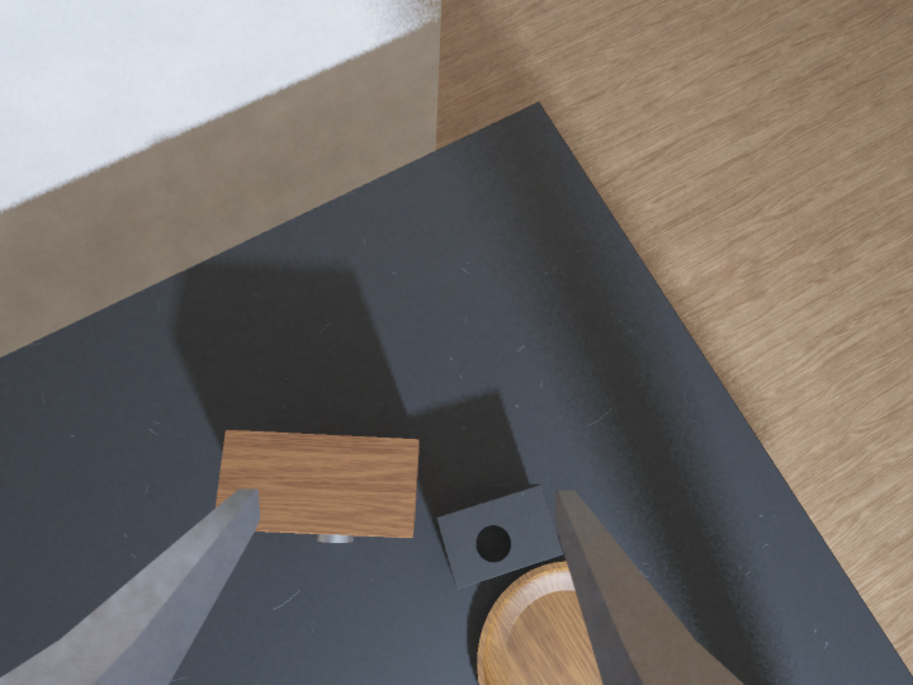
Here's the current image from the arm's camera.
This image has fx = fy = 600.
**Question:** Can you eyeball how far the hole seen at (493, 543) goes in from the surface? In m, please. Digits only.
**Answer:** 0.034

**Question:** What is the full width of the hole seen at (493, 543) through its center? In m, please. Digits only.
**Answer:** 0.025

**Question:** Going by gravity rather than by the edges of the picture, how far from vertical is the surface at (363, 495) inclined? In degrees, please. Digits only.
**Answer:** 90

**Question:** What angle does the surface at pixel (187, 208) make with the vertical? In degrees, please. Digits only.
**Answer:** 0

